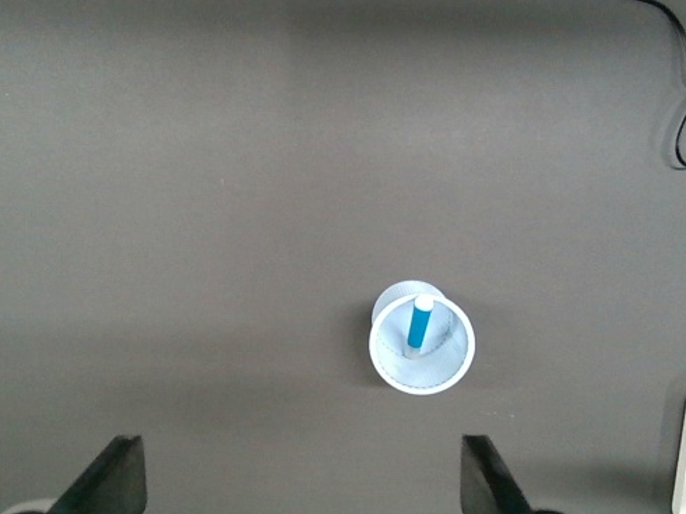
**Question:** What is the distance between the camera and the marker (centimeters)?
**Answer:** Around 50.0 cm.

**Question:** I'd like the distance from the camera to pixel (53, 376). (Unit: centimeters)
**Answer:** That's 58.6 cm.

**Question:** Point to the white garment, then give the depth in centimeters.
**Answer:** No white garment in view, so I can't say.

